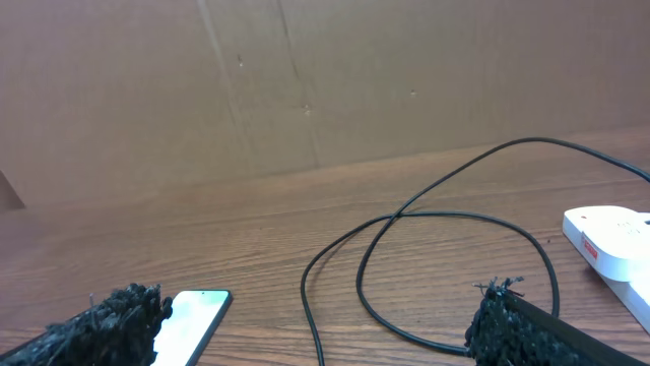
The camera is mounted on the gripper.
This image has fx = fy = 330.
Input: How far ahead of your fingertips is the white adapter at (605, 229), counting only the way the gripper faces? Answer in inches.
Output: around 6.3 inches
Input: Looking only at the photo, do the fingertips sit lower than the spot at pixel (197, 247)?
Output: yes
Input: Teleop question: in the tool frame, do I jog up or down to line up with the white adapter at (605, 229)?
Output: down
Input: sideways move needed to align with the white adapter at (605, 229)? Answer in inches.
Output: 9.2 inches right
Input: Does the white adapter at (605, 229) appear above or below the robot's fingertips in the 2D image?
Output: above
